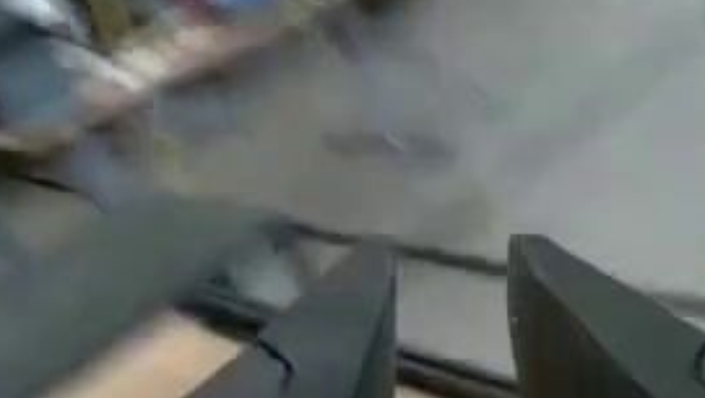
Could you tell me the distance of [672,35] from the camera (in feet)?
9.864

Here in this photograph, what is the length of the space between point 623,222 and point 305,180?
44.04 inches

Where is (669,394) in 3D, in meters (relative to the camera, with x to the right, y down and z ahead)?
(0.024, 0.015, 0.066)

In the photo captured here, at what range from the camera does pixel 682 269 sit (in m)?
1.869

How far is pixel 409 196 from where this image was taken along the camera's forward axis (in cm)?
251.7

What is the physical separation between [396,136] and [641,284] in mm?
1234

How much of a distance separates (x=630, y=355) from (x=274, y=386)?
30mm

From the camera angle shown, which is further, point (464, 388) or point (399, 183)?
point (399, 183)

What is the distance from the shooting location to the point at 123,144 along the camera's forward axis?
3152 mm

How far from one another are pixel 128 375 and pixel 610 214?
67.82 inches

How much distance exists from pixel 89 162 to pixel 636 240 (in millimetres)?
1983

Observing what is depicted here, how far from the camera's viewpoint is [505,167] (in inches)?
98.21

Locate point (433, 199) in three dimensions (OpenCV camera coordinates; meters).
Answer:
(0.235, -0.004, 2.459)

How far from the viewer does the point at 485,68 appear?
322.1 cm

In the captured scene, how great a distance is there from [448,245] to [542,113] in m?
0.783

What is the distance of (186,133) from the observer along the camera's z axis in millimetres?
3280

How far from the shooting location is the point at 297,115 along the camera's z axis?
3365 millimetres

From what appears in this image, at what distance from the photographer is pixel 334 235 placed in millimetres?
2449

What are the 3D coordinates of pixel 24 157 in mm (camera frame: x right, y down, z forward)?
(-1157, -151, 2978)
